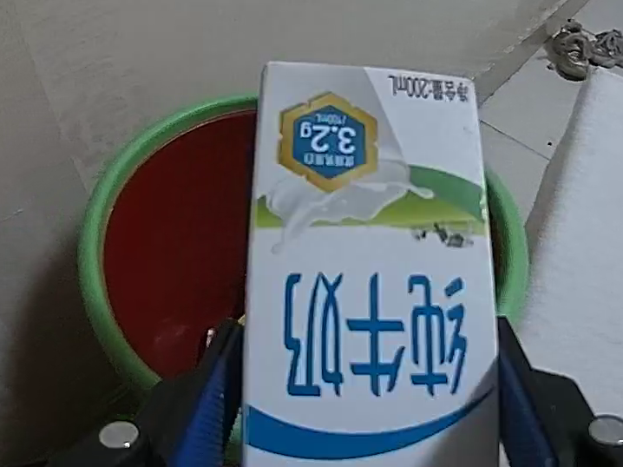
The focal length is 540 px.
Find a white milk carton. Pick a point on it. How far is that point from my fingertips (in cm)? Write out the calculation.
Where the fingertips would meet: at (365, 335), depth ≈ 13.1 cm
White milk carton: at (371, 451), depth ≈ 9.2 cm
Forward = object depth − fingertip depth = 9.2 − 13.1 = -3.9 cm
Right of the fingertips ≈ 0.1 cm
Down from the fingertips ≈ 1.3 cm
Distance = √(forward² + right² + down²) = √((-3.9)² + 0.1² + 1.3²) = 4.1 cm
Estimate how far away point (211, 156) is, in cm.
36.0
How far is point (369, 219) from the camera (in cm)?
10.9
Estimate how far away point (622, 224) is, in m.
0.34
